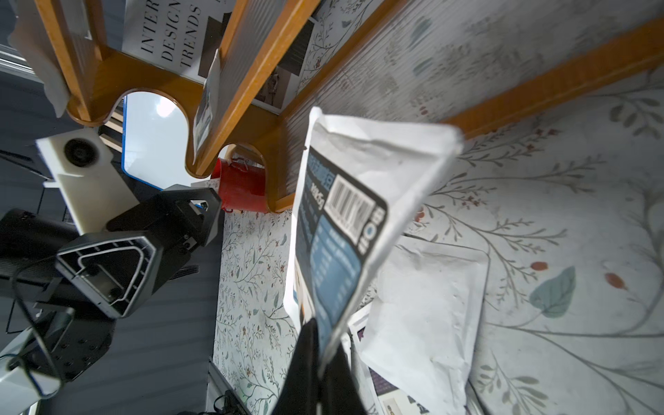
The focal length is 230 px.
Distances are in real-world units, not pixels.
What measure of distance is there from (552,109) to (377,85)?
0.18m

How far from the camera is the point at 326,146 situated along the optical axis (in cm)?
9.3

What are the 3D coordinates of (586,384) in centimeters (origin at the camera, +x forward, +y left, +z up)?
(13.2, -15.0, -9.6)

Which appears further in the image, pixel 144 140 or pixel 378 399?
pixel 144 140

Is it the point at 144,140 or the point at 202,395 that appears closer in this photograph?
the point at 144,140

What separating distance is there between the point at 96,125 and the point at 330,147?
368 mm

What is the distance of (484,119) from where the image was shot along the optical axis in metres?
0.17

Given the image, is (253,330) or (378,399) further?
(253,330)

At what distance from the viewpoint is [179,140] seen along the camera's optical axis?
1.646 feet

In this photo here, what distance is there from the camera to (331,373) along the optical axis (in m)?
0.07

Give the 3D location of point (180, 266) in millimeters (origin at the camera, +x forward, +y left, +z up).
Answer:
(219, 133, -55)

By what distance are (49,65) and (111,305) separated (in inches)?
8.47

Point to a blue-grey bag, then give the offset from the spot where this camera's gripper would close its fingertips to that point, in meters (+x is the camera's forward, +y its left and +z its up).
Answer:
(345, 215), offset (-0.022, -0.007, 0.047)

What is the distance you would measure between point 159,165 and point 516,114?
0.64 m

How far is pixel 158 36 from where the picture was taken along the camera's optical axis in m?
0.34

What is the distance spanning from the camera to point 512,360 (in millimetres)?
158

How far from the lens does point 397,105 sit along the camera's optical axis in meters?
0.26

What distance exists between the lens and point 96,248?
0.532ft
